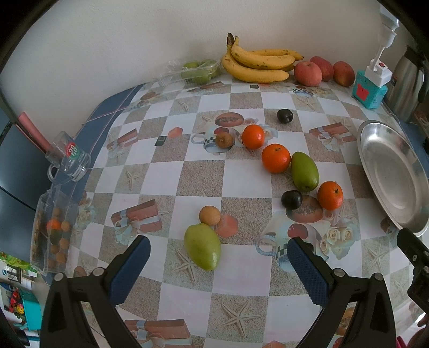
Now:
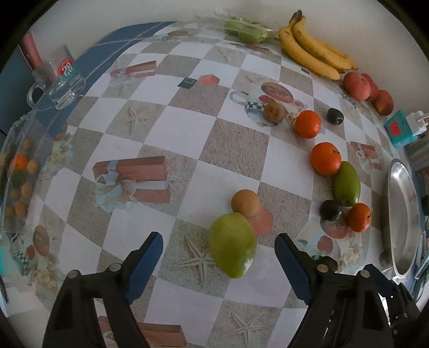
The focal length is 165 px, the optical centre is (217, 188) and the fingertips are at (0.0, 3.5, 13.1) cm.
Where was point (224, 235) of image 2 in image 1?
[189, 239]
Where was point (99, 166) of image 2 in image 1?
[114, 216]
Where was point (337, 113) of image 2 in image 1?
[285, 112]
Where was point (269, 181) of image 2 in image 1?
[228, 195]
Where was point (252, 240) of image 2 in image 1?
[210, 238]
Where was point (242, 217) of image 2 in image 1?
[204, 225]
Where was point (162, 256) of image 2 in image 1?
[163, 266]
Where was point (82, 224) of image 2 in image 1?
[109, 257]
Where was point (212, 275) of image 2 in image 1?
[199, 274]
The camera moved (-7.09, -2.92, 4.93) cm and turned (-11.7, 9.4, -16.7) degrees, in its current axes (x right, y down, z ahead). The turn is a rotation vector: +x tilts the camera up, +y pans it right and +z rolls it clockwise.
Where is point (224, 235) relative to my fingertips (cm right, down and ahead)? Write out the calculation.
Same point in image 1: (189, 239)
Lens distortion: small
Without the rotation = (189, 239) rotated by (11.7, -9.4, 16.7) degrees = (153, 192)
Parallax in x = 153 - 224 = -71 px
Pixels from centre = 153 - 217 = -64 px
Depth = (focal length · move right - pixels from centre · move ahead) / parallax = (165 · (-7.09) - (-64) · 4.93) / (-71) = (-1169.85 - (-315.52)) / (-71) = -854.33 / (-71) = 12.0 cm
Right of the camera = (x - centre x) · depth / focal length = (224 - 217) · 12.0 / 165 = 0.5 cm
Down from the camera = (y - centre y) · depth / focal length = (235 - 188) · 12.0 / 165 = 3.4 cm
From the fingertips = (right, down, depth) - fingertips = (0.5, 3.4, 12.0) - (0.0, 3.5, 13.1) = (0.5, -0.1, -1.1) cm
Would closing now pinch that exact spot? yes
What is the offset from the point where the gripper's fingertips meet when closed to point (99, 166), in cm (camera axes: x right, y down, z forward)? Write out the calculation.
Same point in image 1: (114, 216)
Lens distortion: too large to triangulate
Depth ≈ 15.6 cm
Right of the camera ≈ -13.8 cm
Down from the camera ≈ -2.5 cm
From the fingertips = (right, down, depth) - fingertips = (-13.8, -2.5, 15.6) - (0.0, 3.5, 13.1) = (-13.8, -6.0, 2.5) cm
Would closing now pinch that exact spot? no
